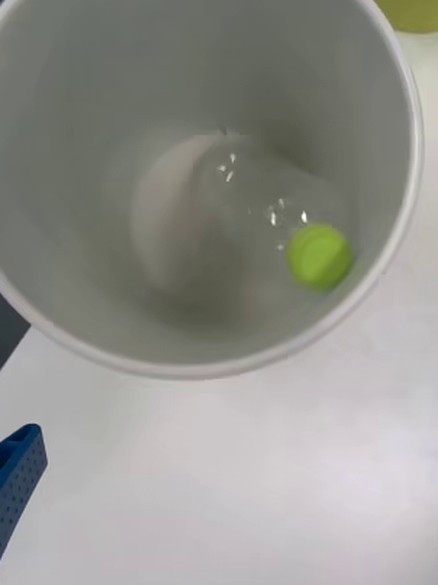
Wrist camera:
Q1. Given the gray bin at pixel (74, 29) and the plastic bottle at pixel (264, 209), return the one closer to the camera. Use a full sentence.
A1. Of the gray bin at pixel (74, 29) and the plastic bottle at pixel (264, 209), the one in front from the camera's view is the gray bin.

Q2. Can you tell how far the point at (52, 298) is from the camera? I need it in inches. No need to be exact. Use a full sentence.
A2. The z-distance from the camera to the point at (52, 298) is 11 in.

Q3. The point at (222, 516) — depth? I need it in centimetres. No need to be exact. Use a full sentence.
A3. Measured from the camera, the point at (222, 516) is 46 cm away.

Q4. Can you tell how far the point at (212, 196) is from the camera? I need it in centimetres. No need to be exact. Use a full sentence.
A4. The range from the camera to the point at (212, 196) is 44 cm.

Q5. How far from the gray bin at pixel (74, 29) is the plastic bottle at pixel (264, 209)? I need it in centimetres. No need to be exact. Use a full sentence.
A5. The gray bin at pixel (74, 29) lies at a distance from the plastic bottle at pixel (264, 209) of about 19 cm.

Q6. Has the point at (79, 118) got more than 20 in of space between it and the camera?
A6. no

